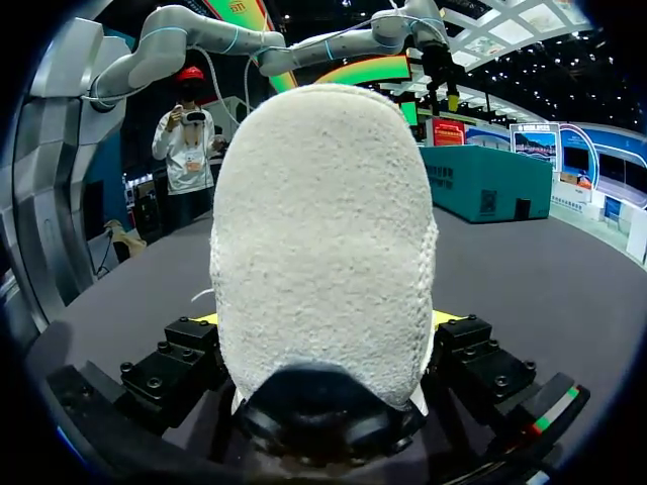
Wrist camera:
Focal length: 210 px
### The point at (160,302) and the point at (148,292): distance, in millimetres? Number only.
38

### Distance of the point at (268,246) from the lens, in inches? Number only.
1.9

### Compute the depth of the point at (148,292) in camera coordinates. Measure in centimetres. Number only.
17.1

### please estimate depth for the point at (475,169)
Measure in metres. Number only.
0.296

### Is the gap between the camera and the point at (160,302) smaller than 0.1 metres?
no

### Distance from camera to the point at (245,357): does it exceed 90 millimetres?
no

